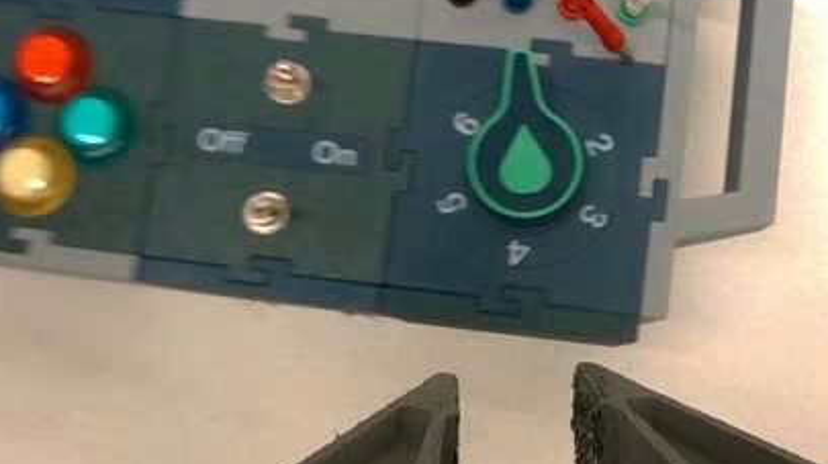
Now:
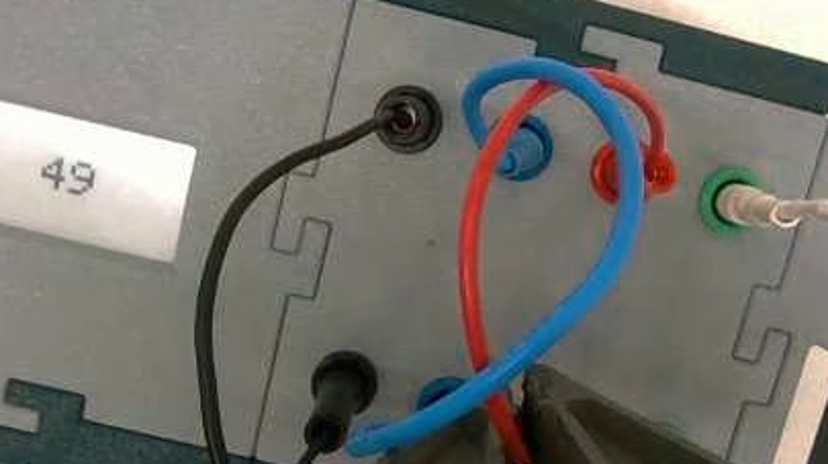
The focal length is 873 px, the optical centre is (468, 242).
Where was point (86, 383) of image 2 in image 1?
[329, 12]
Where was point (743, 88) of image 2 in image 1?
out of view
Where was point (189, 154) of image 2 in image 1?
out of view
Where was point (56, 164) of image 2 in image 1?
out of view
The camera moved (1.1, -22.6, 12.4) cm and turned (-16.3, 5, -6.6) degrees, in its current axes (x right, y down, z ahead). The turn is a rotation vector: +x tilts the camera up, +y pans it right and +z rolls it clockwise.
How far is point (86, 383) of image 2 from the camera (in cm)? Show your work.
Same point in image 1: (329, 12)
Lens distortion: small
With the camera's turn undone = (329, 12) rotated by (16.3, -5, 6.6) degrees = (273, -313)
Parallax in y = -313 - 383 = -696 px
Pixels from centre = -313 - 242 = -555 px
Depth = (focal length × move down - pixels from centre × move ahead) / parallax = (873 × (-22.6) - (-555) × 12.4) / (-696) = (-19729.8 - (-6882)) / (-696) = -12847.8 / (-696) = 18.5 cm
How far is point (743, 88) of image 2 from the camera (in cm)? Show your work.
Same point in image 1: out of view, so can't triangulate
Depth ≈ 17.8 cm
